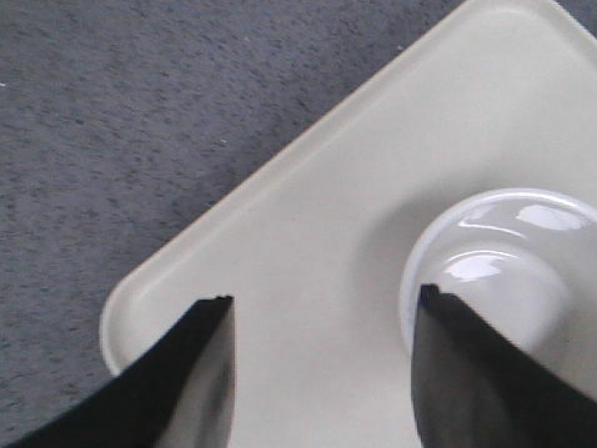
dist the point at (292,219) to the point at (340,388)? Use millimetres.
90 mm
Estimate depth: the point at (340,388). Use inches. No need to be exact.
12 in
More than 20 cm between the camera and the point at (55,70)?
yes
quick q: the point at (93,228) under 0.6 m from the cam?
yes
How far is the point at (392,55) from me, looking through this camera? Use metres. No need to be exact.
0.34 m
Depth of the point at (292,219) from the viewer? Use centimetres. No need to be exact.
33 cm
